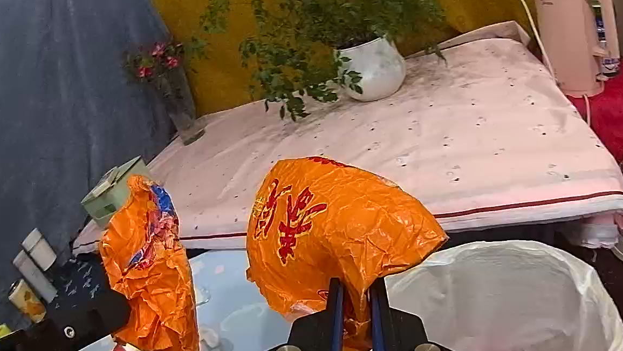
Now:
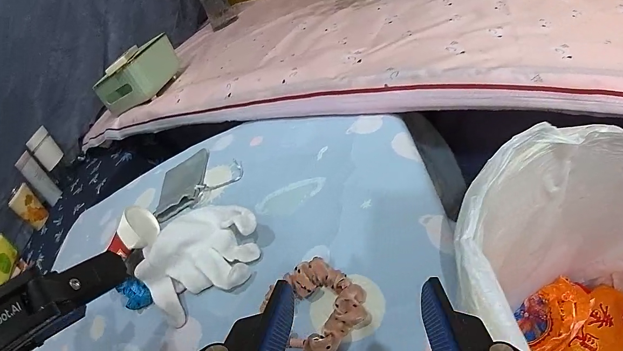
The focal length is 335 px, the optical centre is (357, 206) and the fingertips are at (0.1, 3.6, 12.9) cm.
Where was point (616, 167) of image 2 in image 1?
[494, 271]
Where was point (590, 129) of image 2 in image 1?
[462, 248]
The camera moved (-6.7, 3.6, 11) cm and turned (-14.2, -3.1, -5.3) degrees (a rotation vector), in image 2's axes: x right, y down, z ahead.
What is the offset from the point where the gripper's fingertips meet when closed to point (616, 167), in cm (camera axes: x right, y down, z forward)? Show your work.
Match in image 1: (494, 271)
Lens distortion: too large to triangulate
Estimated depth ≈ 23.2 cm
Right of the camera ≈ 23.3 cm
Down from the camera ≈ -3.5 cm
From the fingertips = (right, down, depth) - fingertips = (23.3, -3.5, 23.2) - (0.1, 3.6, 12.9) = (23.2, -7.1, 10.3) cm
Between the fingers? no
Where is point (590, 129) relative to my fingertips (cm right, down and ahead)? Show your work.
Match in image 1: (462, 248)
Lens distortion: too large to triangulate
Estimated depth ≈ 22.4 cm
Right of the camera ≈ 19.4 cm
Down from the camera ≈ -6.4 cm
From the fingertips = (right, down, depth) - fingertips = (19.4, -6.4, 22.4) - (0.1, 3.6, 12.9) = (19.3, -10.0, 9.5) cm
Between the fingers? no
